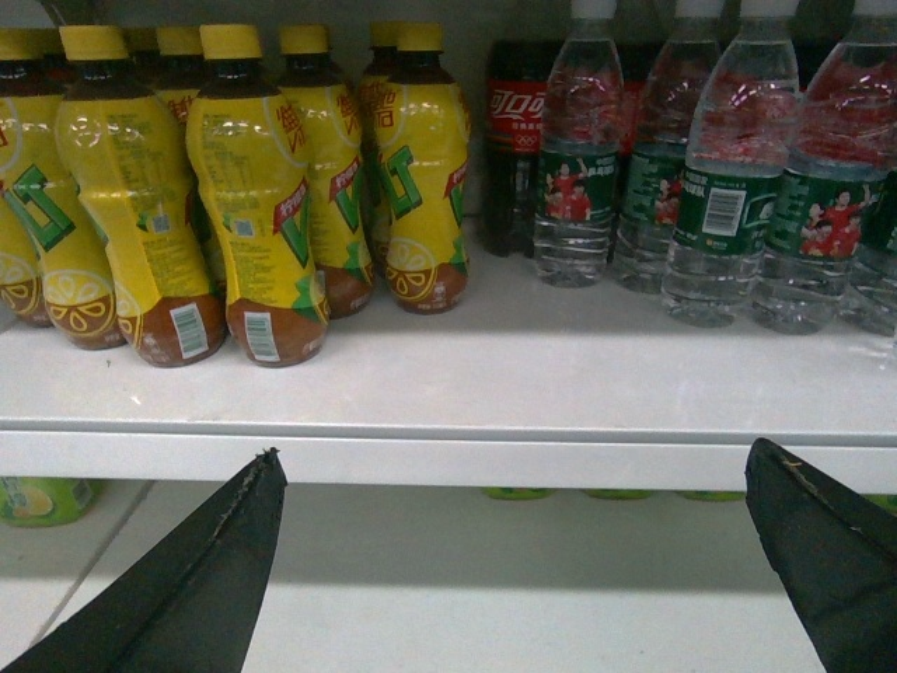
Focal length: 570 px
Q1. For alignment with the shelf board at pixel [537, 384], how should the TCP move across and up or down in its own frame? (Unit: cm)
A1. right 4.4 cm, down 14.0 cm

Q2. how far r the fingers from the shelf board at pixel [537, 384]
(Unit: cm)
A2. approx. 27.6 cm

